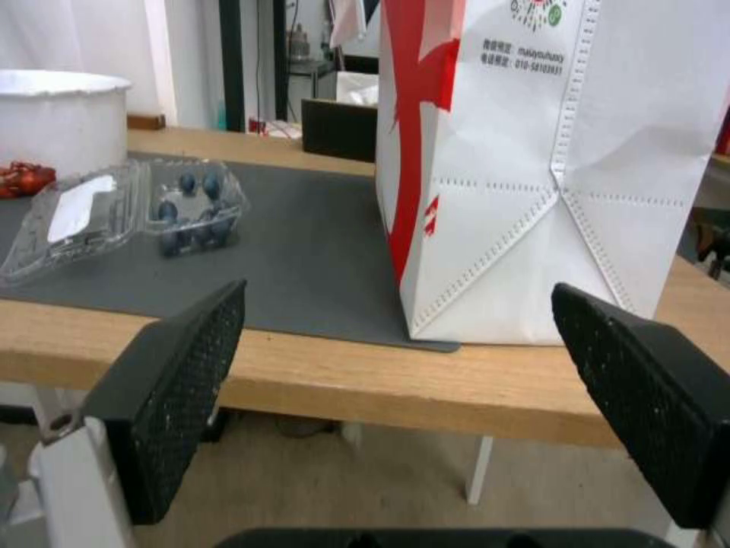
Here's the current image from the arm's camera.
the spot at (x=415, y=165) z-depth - 257 mm
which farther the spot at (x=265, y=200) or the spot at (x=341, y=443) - The spot at (x=341, y=443)
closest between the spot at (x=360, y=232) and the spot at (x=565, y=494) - The spot at (x=360, y=232)
